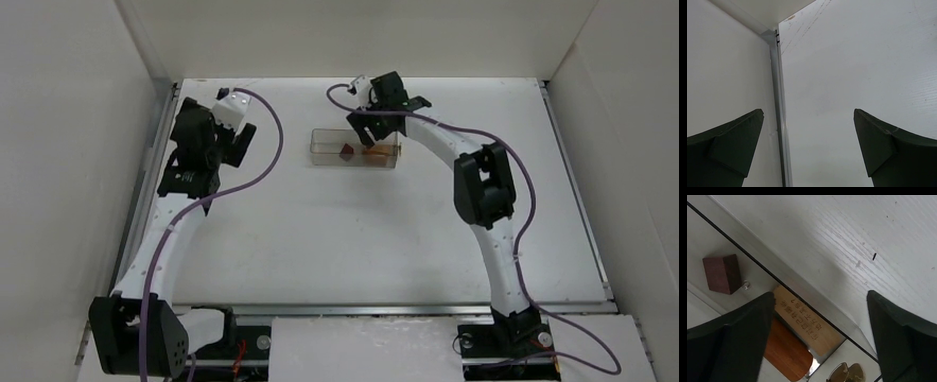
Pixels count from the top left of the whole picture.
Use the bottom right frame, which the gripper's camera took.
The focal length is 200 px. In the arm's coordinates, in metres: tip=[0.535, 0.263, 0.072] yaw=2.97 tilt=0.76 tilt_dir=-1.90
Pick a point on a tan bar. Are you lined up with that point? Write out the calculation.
Tan bar: pixel (808, 328)
Spot straight below the gripper: (816, 285)
Gap right in the picture: about -0.009 m
Gap up in the picture: about -0.038 m
Picture right, in the arm's axes = (cos(yaw), sin(yaw)) = (cos(2.97), sin(2.97)) = (-0.985, 0.171)
Picture up, in the arm's axes = (-sin(yaw), cos(yaw)) = (-0.171, -0.985)
Move = gap right * picture right + gap up * picture up = -0.009 * (-0.985, 0.171) + (-0.038) * (-0.171, -0.985) = (0.015, 0.036) m
Goal = tip + move = (0.535, 0.263) + (0.015, 0.036) = (0.550, 0.299) m
Distance to move = sqrt(0.015^2 + 0.036^2) = 0.039 m
Lined up (within 0.02 m)? 0.039 >= 0.02, so no
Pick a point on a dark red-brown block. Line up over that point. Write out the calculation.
Dark red-brown block: pixel (721, 273)
Spot straight below the gripper: (816, 285)
Gap right in the picture: about -0.078 m
Gap up in the picture: about 0.017 m
Picture right, in the arm's axes = (cos(yaw), sin(yaw)) = (cos(2.97), sin(2.97)) = (-0.985, 0.171)
Picture up, in the arm's axes = (-sin(yaw), cos(yaw)) = (-0.171, -0.985)
Move = gap right * picture right + gap up * picture up = -0.078 * (-0.985, 0.171) + 0.017 * (-0.171, -0.985) = (0.074, -0.030) m
Goal = tip + move = (0.535, 0.263) + (0.074, -0.030) = (0.609, 0.233) m
Distance to move = sqrt(0.074^2 + (-0.030)^2) = 0.080 m
Lined up to begin with (within 0.02 m)? 0.080 >= 0.02, so no
